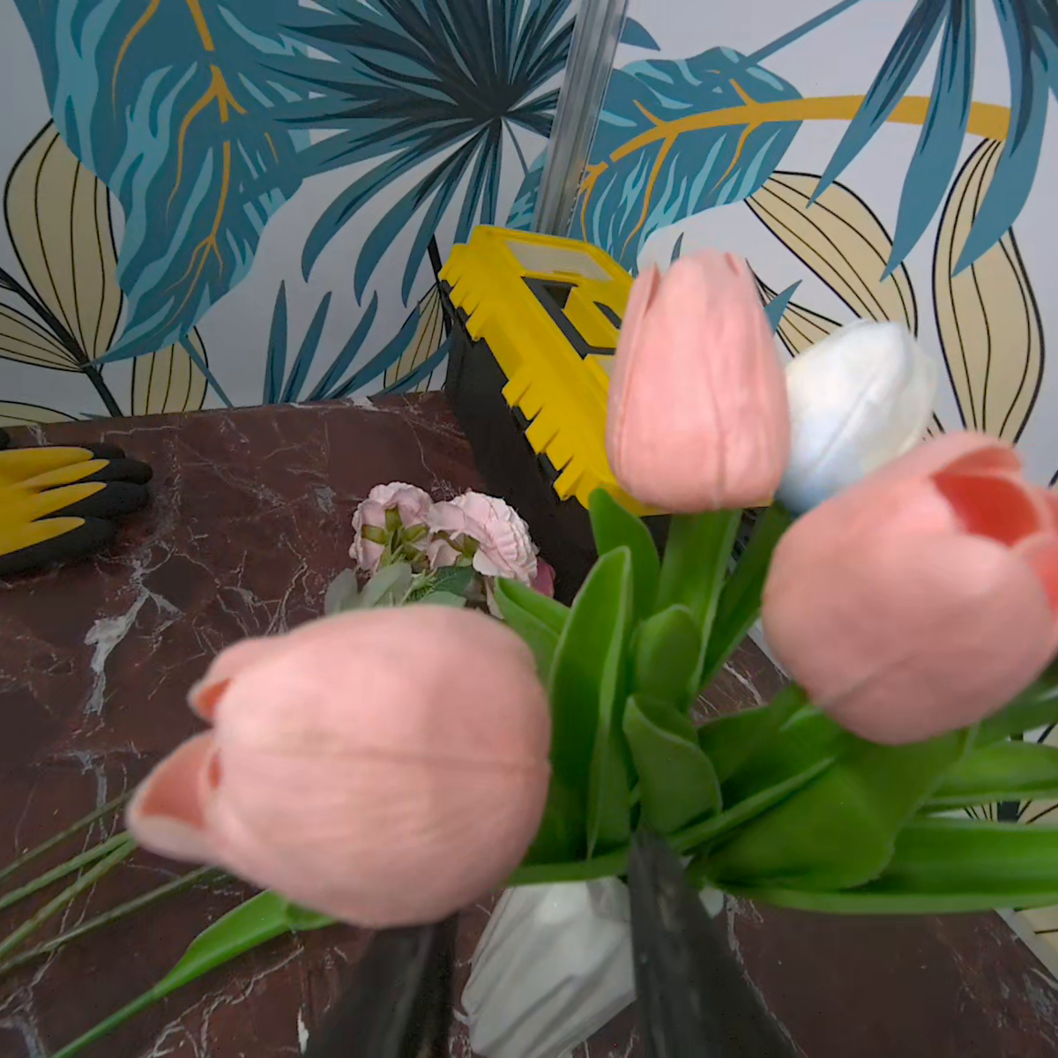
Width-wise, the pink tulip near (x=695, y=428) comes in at 3.0 cm.
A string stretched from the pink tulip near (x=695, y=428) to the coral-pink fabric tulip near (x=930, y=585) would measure 4.5 cm.
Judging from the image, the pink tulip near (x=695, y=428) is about 4.2 cm long.
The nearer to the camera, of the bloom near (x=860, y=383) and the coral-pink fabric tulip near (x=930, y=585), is the coral-pink fabric tulip.
